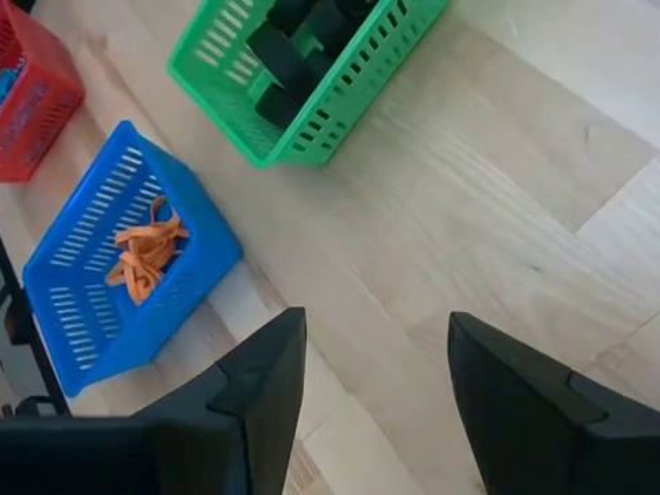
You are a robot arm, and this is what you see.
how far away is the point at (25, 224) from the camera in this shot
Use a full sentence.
The range from the camera to the point at (25, 224) is 0.453 m.
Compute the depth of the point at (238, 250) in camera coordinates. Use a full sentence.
In camera coordinates, the point at (238, 250) has a depth of 0.295 m.
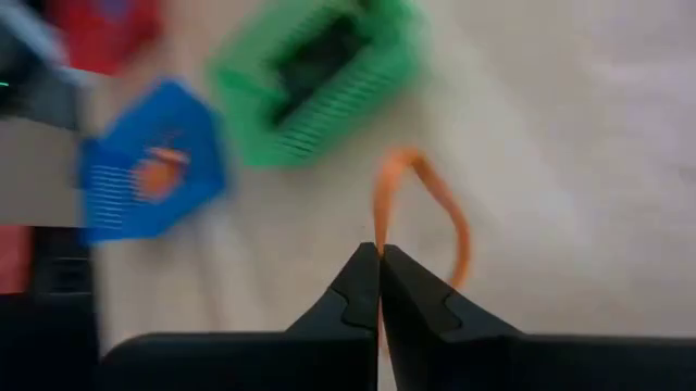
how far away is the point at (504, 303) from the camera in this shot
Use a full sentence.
The range from the camera to the point at (504, 303) is 0.203 m.
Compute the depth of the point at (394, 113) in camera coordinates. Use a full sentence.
In camera coordinates, the point at (394, 113) has a depth of 0.256 m.
